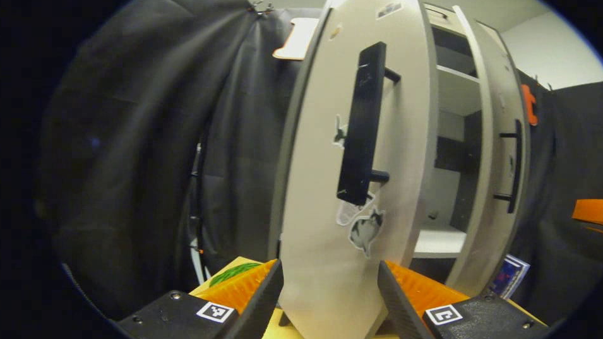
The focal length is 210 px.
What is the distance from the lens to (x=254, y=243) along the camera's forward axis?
73.9cm

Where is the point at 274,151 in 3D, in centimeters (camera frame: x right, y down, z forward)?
(-9.8, -7.4, 71.7)

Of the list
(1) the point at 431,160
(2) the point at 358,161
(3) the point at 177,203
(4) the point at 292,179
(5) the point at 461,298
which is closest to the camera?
(5) the point at 461,298

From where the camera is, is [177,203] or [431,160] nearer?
[431,160]

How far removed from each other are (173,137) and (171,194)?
0.697ft

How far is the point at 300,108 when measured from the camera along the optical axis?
13.61 inches

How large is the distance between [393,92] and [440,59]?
1.488 ft

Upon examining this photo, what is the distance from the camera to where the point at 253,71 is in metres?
0.722

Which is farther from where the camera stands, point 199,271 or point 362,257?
point 199,271

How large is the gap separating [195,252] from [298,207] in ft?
2.429

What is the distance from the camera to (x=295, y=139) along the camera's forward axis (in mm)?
343

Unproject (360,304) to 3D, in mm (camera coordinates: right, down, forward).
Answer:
(44, 129, 128)

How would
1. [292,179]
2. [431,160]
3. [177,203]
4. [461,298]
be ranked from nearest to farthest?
[461,298], [431,160], [292,179], [177,203]

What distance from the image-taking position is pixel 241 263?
2.393 ft

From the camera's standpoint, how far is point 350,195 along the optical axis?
0.131 m

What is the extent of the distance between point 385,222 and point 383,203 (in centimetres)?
1.6

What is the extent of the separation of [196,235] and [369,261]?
0.806 meters

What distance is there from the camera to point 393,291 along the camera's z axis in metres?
0.084

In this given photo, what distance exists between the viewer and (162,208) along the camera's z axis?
544mm

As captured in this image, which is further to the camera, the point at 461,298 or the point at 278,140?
the point at 278,140

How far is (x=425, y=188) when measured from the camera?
0.345 ft

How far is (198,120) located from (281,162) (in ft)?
1.587

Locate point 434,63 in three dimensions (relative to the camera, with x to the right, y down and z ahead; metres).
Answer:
(0.091, -0.090, 0.103)
